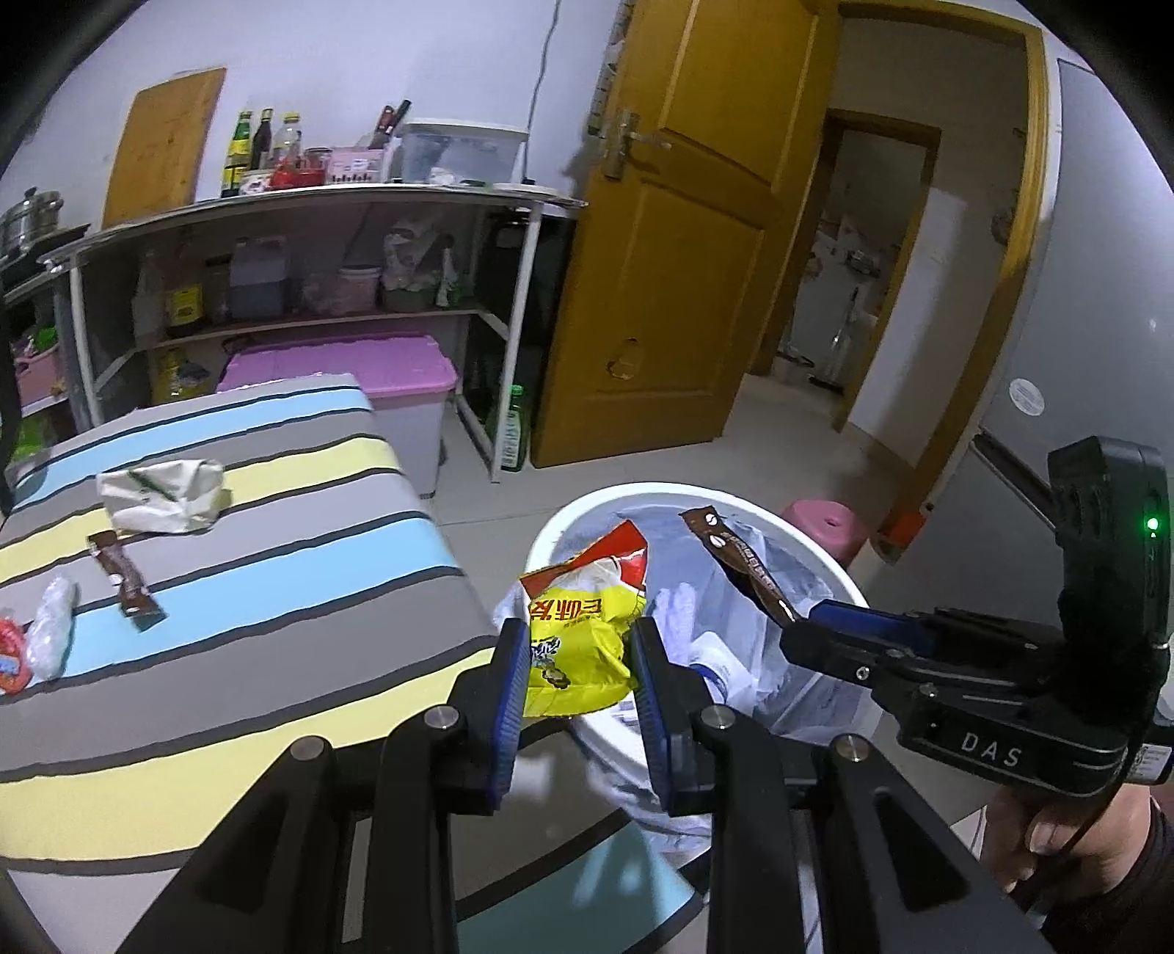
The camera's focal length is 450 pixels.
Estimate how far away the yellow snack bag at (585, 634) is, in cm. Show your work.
Physical size ~ 4.7 cm
Endpoints: (583, 551), (587, 712)
Size in the image = sqrt((587 - 583)**2 + (712 - 551)**2) = 161 px
Depth = focal length * physical size / size in the image = 450 * 4.7 / 161 = 13.1 cm
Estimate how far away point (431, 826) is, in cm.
5.1
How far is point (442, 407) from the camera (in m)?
0.909
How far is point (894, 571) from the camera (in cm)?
63.0
